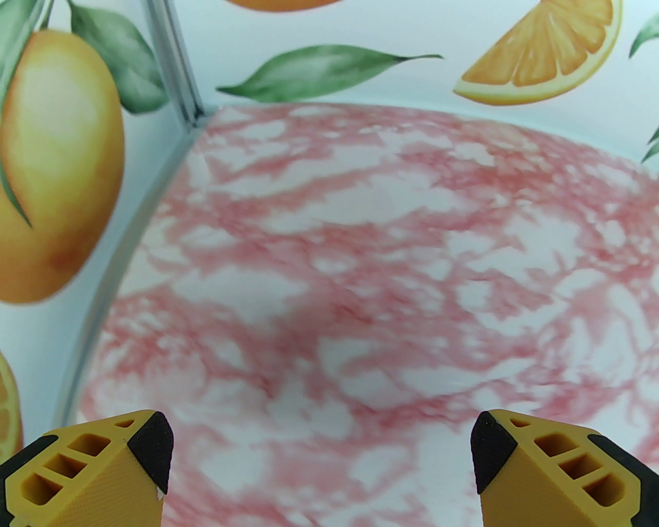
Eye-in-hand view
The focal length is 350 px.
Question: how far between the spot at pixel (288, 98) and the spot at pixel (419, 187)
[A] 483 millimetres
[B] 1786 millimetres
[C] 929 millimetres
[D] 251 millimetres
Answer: [D]

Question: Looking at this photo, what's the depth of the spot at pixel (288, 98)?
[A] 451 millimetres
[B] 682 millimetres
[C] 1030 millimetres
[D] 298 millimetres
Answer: [A]

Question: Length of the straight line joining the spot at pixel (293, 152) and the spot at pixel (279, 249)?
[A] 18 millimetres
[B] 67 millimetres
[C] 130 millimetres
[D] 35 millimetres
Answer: [C]

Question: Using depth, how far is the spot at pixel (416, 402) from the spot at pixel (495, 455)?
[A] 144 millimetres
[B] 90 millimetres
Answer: [A]

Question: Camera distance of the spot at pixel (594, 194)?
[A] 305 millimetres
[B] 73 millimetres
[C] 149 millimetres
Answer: [A]

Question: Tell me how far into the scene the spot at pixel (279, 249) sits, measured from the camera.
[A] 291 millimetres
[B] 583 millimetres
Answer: [A]

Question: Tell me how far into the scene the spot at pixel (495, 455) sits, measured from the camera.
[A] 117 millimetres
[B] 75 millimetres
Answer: [B]

